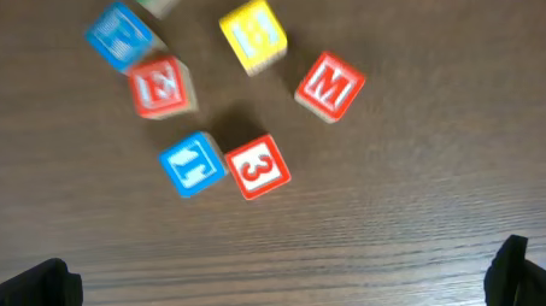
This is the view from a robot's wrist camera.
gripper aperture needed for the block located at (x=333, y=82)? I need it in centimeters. 3.0 centimeters
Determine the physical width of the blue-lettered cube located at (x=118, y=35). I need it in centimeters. 3.5 centimeters
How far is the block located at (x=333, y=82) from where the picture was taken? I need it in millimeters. 229 millimeters
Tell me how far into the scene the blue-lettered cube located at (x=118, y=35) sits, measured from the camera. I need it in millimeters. 233 millimeters
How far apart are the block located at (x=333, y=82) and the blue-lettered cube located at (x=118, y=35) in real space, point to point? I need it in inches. 5.1 inches
